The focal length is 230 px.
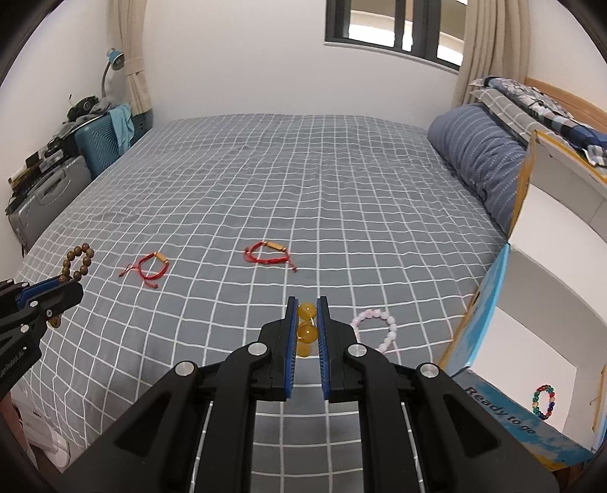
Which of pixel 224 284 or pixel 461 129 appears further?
pixel 461 129

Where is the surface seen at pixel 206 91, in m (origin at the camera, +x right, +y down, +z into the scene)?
(-0.530, -0.794, 0.914)

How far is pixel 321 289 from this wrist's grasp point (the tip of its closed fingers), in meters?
0.21

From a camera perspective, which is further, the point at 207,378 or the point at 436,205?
the point at 436,205

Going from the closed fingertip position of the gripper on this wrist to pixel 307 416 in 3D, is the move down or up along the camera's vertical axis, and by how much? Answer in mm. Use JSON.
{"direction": "down", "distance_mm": 146}

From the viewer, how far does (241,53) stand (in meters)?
0.80

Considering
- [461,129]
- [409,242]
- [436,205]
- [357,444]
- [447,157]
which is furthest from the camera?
[447,157]

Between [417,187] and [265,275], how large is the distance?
533mm

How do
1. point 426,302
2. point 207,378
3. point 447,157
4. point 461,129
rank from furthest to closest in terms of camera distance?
point 447,157
point 461,129
point 426,302
point 207,378

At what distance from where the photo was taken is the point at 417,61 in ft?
2.54

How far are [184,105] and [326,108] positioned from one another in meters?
0.76

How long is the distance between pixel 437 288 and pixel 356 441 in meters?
0.27

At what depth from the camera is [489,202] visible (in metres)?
0.54

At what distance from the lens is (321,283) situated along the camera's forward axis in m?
0.35

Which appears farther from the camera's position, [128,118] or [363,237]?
[128,118]

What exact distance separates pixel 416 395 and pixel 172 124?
1356mm

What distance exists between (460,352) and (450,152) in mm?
805

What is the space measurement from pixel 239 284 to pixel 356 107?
1024 millimetres

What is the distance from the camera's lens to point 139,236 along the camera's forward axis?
1.349ft

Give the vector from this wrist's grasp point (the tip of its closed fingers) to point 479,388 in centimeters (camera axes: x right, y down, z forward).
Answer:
(15.2, 9.1, 1.0)

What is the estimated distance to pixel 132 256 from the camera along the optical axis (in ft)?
1.18

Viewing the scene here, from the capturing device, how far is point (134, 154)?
787 mm

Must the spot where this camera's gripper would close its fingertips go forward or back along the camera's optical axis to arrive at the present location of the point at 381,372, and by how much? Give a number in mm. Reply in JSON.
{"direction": "back", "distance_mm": 67}

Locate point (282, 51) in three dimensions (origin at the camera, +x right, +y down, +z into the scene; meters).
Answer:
(-0.126, -0.909, 0.801)

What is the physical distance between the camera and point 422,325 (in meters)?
0.29

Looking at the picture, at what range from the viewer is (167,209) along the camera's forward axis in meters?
0.49

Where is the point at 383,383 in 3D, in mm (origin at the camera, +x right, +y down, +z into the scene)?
(21, 39, 57)
